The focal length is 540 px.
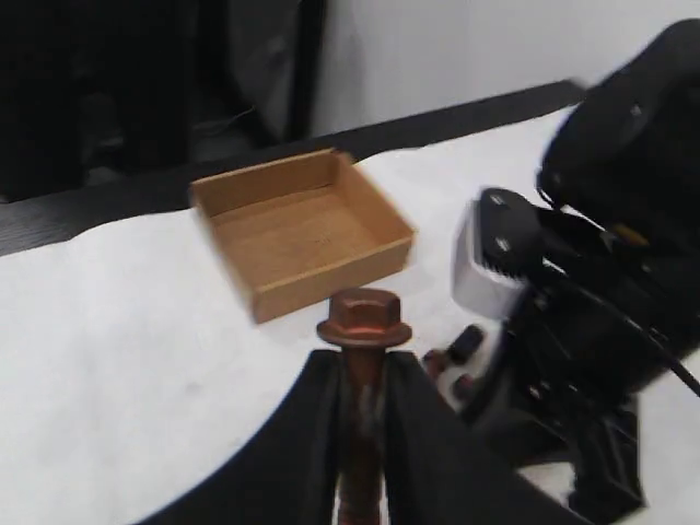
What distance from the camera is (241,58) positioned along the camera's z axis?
1879mm

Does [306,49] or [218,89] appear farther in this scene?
[218,89]

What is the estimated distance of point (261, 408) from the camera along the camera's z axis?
0.380m

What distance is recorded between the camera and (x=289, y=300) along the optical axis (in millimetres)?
434

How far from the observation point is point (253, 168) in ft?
1.721

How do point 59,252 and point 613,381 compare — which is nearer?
point 613,381

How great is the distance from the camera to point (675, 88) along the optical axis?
0.204m

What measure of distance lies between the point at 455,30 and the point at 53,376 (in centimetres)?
92.7

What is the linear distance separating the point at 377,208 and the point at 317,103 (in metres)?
1.108

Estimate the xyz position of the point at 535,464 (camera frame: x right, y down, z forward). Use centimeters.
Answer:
(9.5, 11.7, 28.2)

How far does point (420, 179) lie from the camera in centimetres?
61.5

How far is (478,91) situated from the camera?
1045 mm

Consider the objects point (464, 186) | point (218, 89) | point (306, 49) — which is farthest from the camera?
point (218, 89)

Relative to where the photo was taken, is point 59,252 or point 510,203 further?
point 59,252

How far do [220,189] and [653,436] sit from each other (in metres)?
0.414

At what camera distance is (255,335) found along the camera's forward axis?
427 mm

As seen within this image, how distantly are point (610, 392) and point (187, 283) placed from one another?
1.097 ft

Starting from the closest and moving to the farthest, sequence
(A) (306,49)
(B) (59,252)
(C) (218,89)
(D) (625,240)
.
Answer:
(D) (625,240) < (B) (59,252) < (A) (306,49) < (C) (218,89)

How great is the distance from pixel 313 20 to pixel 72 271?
111.7 cm

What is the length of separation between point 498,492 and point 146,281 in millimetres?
430

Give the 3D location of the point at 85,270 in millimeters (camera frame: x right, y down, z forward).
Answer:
(-222, 27, 455)

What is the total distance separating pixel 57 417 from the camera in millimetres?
357

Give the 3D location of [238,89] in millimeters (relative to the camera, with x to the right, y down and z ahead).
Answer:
(-409, -547, 1978)
